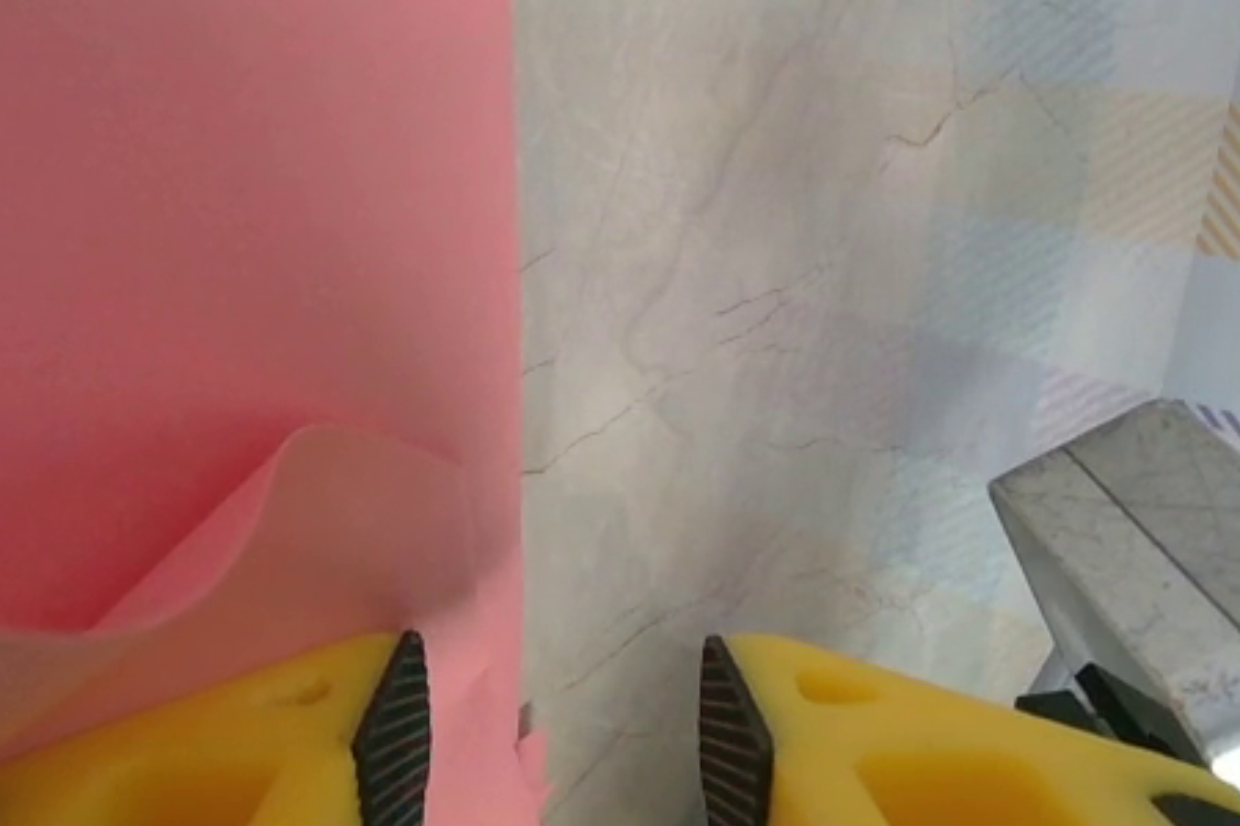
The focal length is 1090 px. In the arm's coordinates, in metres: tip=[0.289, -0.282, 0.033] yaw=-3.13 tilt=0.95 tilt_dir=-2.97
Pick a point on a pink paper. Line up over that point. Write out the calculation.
Pink paper: pixel (100, 83)
Where the gripper would land: (432, 629)
Gap right in the image ≈ -0.025 m
Gap up in the image ≈ 0.053 m
Image right, in the arm's axes = (cos(yaw), sin(yaw)) = (cos(-3.13), sin(-3.13)) = (-1.000, -0.012)
Image up, in the arm's axes = (-sin(yaw), cos(yaw)) = (0.012, -1.000)
Move = gap right × image right + gap up × image up = -0.025 × (-1.000, -0.012) + 0.053 × (0.012, -1.000) = (0.026, -0.053) m
New position = tip + move = (0.289, -0.282) + (0.026, -0.053) = (0.315, -0.335) m
Length of the move = √(0.026² + (-0.053)²) = 0.059 m
Lined up already (within 0.02 m)? 0.059 ≥ 0.02, so no
